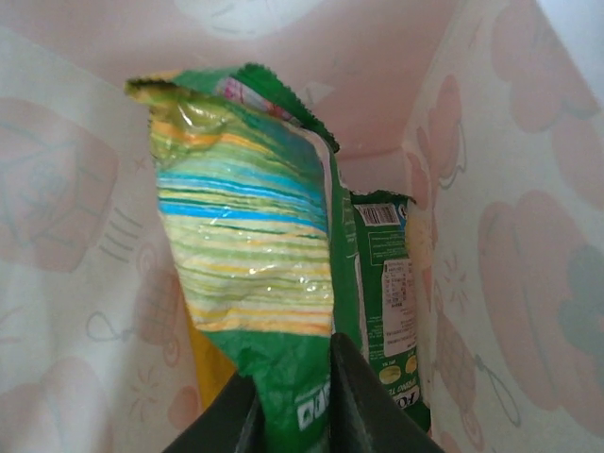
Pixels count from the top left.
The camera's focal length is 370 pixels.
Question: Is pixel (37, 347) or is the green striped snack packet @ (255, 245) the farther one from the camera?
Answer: Pixel (37, 347)

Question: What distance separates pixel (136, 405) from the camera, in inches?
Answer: 6.1 inches

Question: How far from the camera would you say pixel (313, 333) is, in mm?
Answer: 71 millimetres

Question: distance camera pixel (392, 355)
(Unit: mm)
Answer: 230 millimetres

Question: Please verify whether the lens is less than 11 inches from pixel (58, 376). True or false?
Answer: True

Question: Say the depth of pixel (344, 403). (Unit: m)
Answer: 0.069 metres

